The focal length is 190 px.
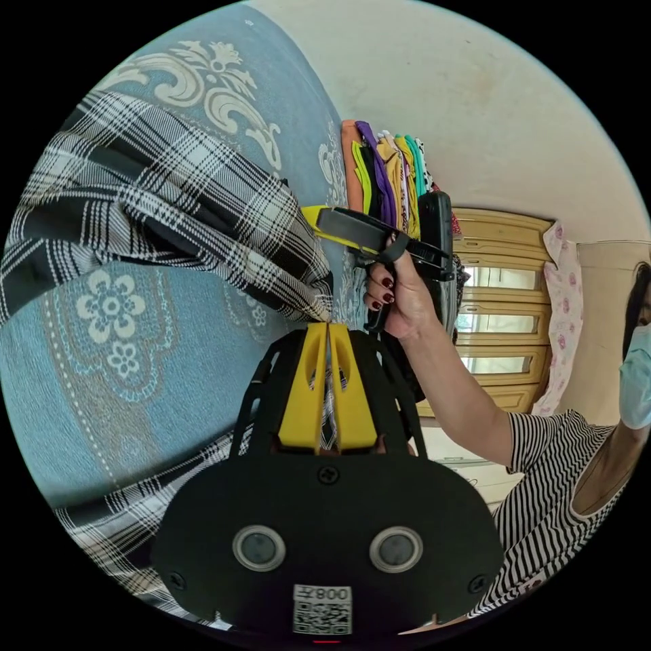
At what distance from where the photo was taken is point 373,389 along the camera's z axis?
79 mm

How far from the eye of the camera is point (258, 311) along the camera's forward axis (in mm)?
172

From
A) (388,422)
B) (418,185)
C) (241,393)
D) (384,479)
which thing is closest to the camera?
(384,479)

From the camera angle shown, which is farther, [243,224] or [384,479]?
[243,224]

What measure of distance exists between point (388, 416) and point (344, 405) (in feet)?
0.06

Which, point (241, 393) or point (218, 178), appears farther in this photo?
point (241, 393)

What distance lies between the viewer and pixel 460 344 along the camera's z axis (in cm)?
160.0

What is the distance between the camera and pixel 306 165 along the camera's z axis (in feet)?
0.78

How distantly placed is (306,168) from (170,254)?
10.90 inches

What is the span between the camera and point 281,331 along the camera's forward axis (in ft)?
0.68

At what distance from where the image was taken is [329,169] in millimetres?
332

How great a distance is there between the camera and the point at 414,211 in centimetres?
44.9

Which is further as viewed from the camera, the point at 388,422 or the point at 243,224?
the point at 243,224

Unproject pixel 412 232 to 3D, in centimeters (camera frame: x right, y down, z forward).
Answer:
(23.5, -27.7, 46.5)

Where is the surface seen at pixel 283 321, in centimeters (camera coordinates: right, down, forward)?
(-5.1, -1.1, 21.2)

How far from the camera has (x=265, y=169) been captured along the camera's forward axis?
0.512 feet

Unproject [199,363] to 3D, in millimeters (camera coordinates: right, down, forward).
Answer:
(-90, 22, 113)

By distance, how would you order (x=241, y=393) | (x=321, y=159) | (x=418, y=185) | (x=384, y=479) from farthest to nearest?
(x=418, y=185)
(x=321, y=159)
(x=241, y=393)
(x=384, y=479)

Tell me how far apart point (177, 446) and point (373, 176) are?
2.141 feet

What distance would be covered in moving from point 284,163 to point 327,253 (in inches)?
6.78

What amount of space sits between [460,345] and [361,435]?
2.00 meters

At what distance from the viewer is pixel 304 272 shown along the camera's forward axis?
0.18m

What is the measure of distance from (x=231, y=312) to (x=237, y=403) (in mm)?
77
